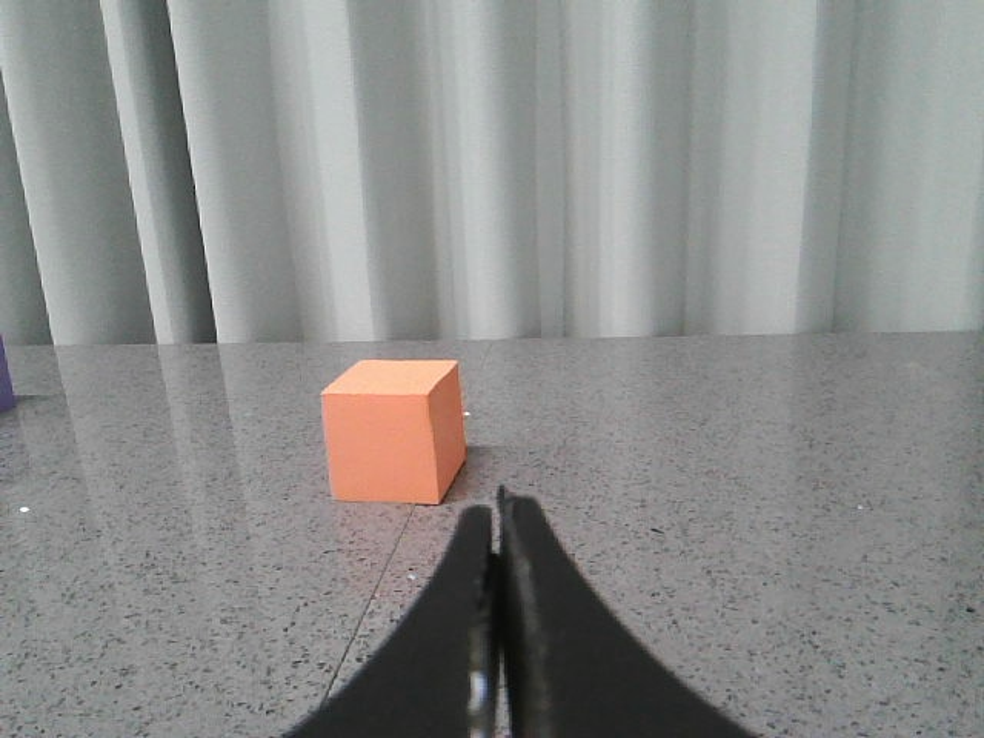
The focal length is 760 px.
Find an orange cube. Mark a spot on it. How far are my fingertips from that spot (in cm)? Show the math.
Where the fingertips would meet: pixel (506, 558), depth ≈ 11.7 cm
Orange cube: pixel (394, 423), depth ≈ 39.4 cm
Forward = object depth − fingertip depth = 39.4 − 11.7 = 27.7 cm
Right of the fingertips ≈ -5.1 cm
Down from the fingertips ≈ 0.6 cm
Total distance = √(forward² + right² + down²) = √(27.7² + (-5.1)² + 0.6²) = 28.2 cm
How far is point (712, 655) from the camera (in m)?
0.276
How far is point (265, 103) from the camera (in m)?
0.714
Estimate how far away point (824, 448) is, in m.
0.448
